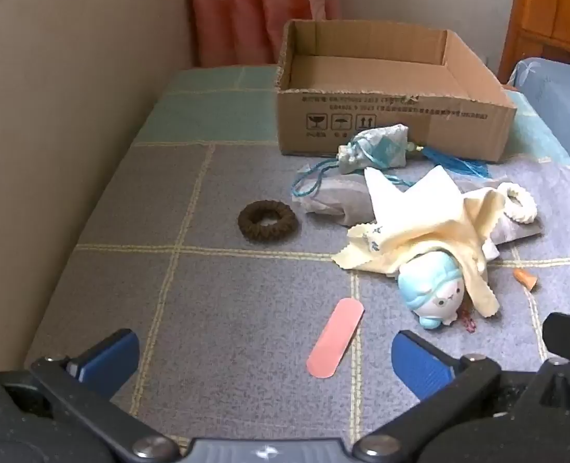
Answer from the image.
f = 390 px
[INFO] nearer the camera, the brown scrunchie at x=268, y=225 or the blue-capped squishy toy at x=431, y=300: blue-capped squishy toy
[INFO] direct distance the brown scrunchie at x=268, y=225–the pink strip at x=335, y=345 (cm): 11.4
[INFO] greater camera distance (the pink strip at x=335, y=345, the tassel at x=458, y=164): tassel
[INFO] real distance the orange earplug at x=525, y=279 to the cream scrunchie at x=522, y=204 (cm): 8.2
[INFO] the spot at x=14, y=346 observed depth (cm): 24.7
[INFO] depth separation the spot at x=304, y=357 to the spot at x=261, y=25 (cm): 48.5
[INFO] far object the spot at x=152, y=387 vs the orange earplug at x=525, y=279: orange earplug at x=525, y=279
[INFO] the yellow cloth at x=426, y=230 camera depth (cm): 25.8
